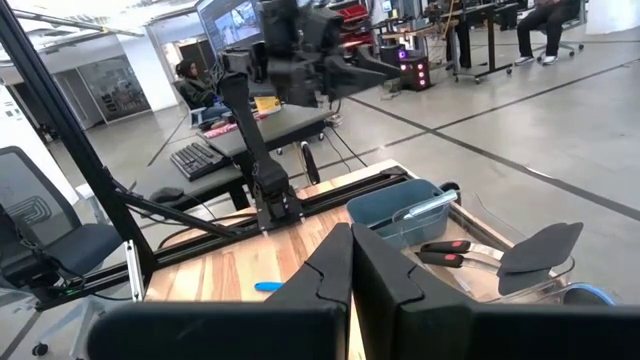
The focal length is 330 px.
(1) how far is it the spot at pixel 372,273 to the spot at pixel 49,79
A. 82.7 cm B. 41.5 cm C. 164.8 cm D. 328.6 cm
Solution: A. 82.7 cm
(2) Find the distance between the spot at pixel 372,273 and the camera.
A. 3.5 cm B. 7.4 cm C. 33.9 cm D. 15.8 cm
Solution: B. 7.4 cm
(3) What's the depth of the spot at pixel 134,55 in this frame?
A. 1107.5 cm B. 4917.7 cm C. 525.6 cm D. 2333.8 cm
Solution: C. 525.6 cm
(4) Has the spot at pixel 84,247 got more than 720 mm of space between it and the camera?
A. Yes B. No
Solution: A. Yes
